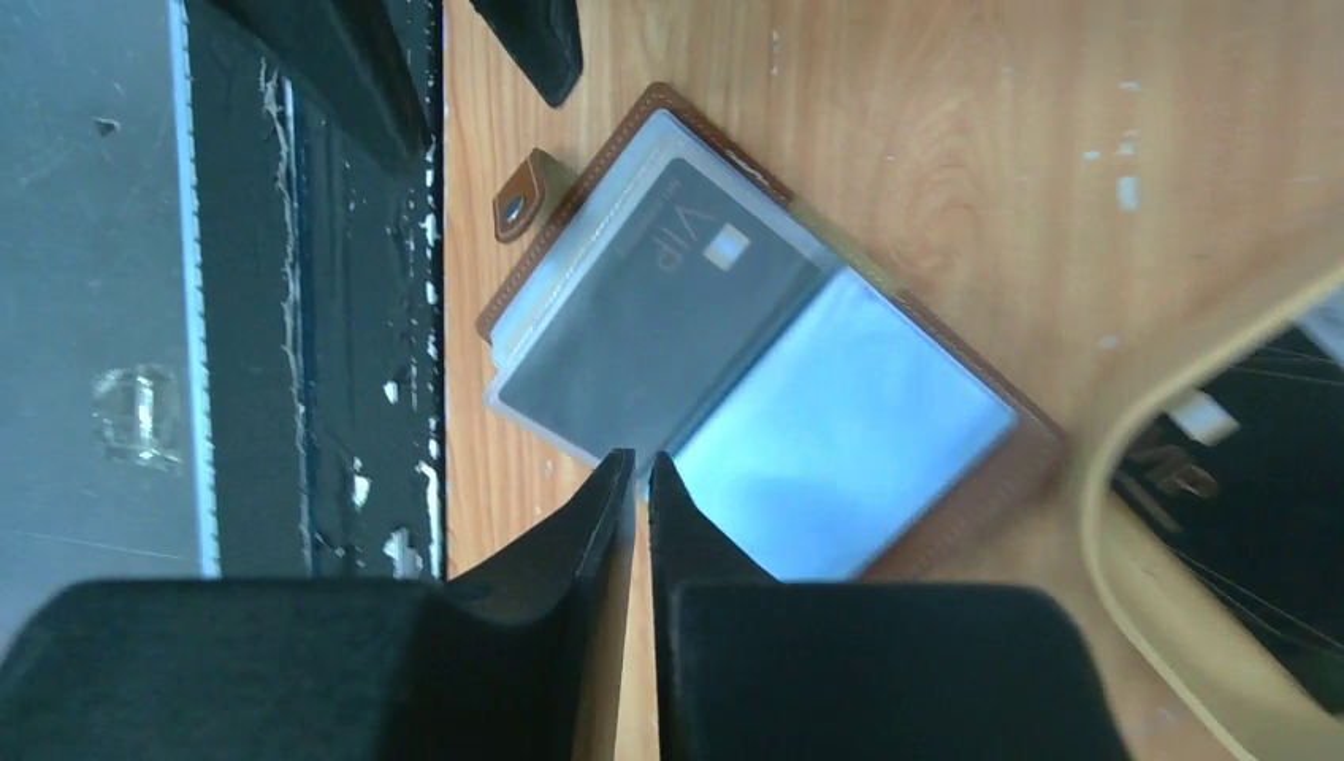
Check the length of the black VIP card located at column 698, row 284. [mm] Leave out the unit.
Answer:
88
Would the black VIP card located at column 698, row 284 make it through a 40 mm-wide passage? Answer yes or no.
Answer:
No
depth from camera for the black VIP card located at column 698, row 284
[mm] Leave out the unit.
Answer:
196
